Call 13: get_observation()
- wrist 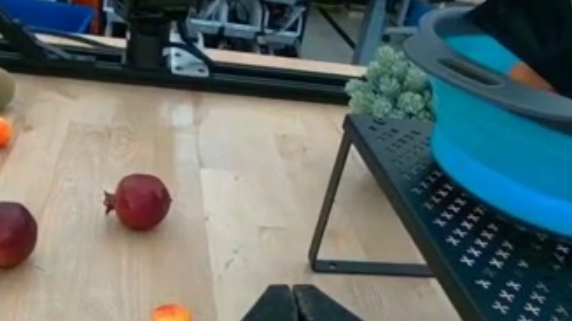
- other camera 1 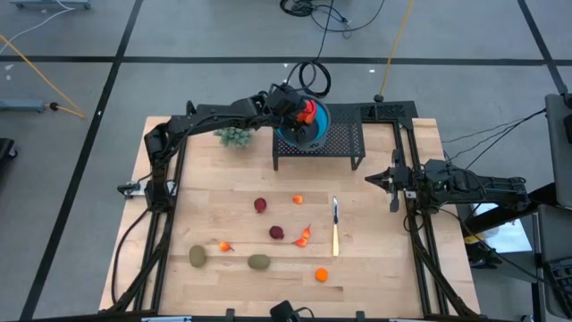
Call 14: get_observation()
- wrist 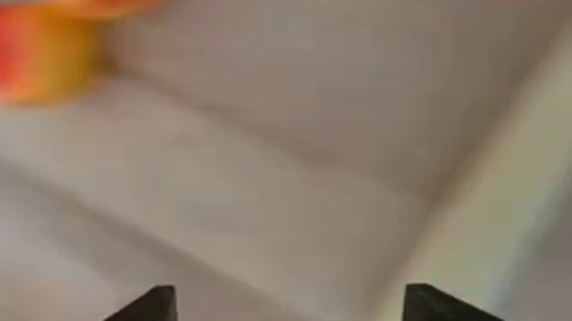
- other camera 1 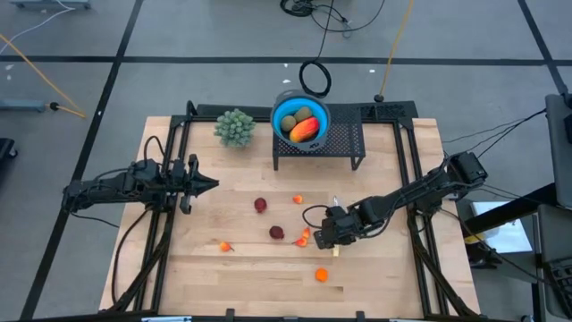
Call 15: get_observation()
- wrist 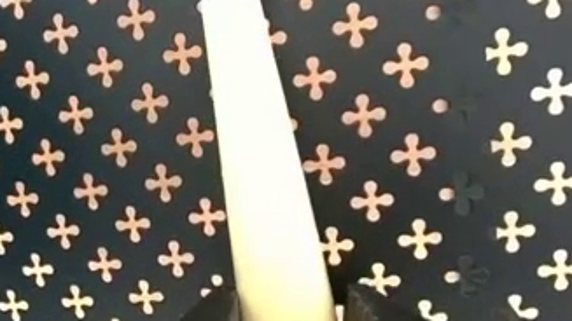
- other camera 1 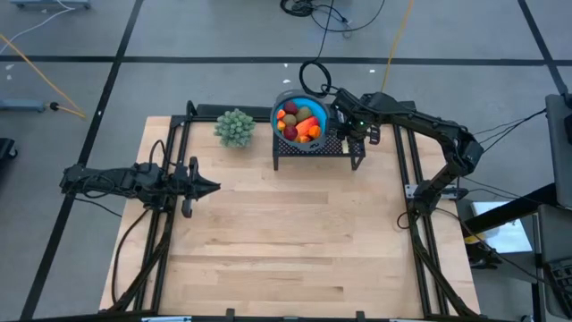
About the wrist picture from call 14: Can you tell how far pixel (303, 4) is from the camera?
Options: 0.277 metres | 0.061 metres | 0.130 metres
0.130 metres
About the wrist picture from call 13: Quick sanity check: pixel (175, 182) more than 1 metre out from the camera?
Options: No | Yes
No
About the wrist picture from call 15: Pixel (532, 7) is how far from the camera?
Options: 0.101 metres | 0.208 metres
0.101 metres
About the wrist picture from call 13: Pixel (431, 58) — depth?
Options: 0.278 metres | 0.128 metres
0.278 metres
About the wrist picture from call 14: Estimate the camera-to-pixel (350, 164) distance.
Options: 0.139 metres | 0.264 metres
0.139 metres
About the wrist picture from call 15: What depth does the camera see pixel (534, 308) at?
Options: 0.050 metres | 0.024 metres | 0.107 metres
0.107 metres
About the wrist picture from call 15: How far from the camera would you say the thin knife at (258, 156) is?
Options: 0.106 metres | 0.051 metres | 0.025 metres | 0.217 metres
0.106 metres
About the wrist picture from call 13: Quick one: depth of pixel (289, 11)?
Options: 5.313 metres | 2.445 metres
2.445 metres
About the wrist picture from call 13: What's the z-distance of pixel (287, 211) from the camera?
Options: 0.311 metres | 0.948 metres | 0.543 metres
0.543 metres
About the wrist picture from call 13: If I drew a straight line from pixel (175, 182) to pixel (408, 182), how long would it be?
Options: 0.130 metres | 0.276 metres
0.276 metres
